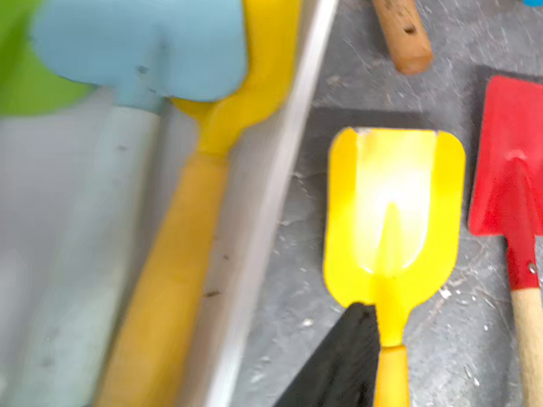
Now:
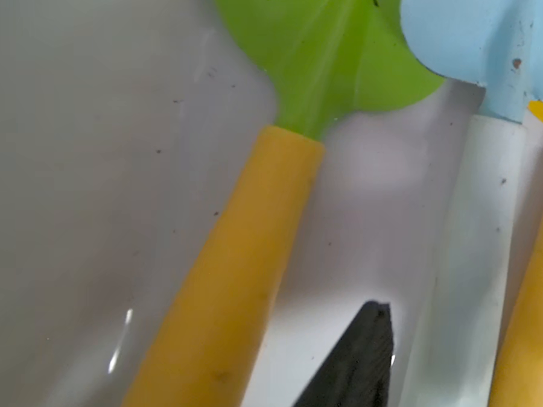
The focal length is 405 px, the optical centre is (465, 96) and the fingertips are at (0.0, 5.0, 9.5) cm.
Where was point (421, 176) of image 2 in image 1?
[74, 161]
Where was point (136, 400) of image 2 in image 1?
out of view
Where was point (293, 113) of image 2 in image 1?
out of view
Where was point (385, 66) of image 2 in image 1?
[31, 79]
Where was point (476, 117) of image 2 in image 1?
[110, 109]
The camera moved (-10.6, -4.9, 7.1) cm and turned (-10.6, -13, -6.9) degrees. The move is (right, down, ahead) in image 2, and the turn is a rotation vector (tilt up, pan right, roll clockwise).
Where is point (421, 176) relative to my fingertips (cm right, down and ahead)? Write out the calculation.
In image 1: (74, 161)
Lens distortion: small
Without the rotation = (74, 161) rotated by (10.6, 13, 6.9) degrees = (222, 46)
Shift in x = 222 − 421 = -199 px
Pixels from centre = 222 − 465 = -243 px
Depth = (focal length × move right − pixels from centre × move ahead) ÷ shift = (405 × (-10.6) − (-243) × 7.1) ÷ (-199) = (-4293 − (-1725.3)) ÷ (-199) = -2567.7 ÷ (-199) = 12.9 cm
Right of the camera = (x − centre x) × depth ÷ focal length = (421 − 465) × 12.9 ÷ 405 = -1.4 cm
Down from the camera = (y − centre y) × depth ÷ focal length = (176 − 96) × 12.9 ÷ 405 = 2.5 cm
Offset = (right, down, depth) − fingertips = (-1.4, 2.5, 12.9) − (0.0, 5.0, 9.5) = (-1.4, -2.5, 3.4) cm
Would closing now pinch that exact spot? no
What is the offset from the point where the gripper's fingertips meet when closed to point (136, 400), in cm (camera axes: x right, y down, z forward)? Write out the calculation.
In image 1: out of view, so can't triangulate
Depth by eye ≈ 8.7 cm
Right of the camera ≈ -7.1 cm
Down from the camera ≈ 6.1 cm
Offset = (right, down, depth) − fingertips = (-7.1, 6.1, 8.7) − (0.0, 5.0, 9.5) = (-7.1, 1.1, -0.8) cm
Would closing now pinch that exact spot? no
